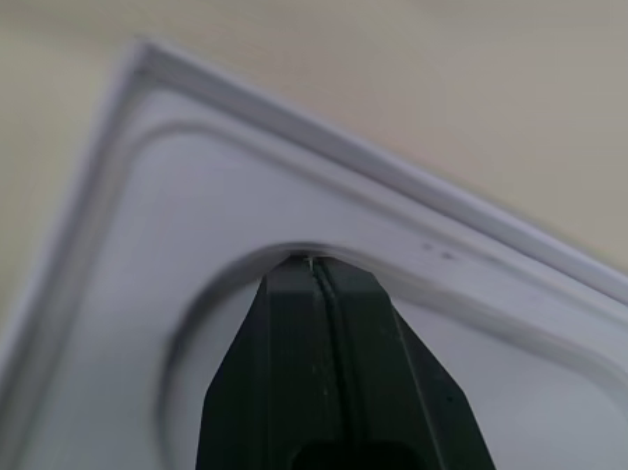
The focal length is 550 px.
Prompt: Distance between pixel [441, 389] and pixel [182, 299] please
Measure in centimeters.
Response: It's about 4.3 cm.

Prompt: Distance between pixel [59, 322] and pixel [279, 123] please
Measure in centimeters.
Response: It's about 5.2 cm.

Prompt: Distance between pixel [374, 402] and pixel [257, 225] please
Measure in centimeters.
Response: It's about 4.4 cm.

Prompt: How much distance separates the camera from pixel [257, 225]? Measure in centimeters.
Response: It's 9.7 cm away.

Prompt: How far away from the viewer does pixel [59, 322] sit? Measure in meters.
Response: About 0.077 m.

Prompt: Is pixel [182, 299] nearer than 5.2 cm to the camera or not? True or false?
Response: false

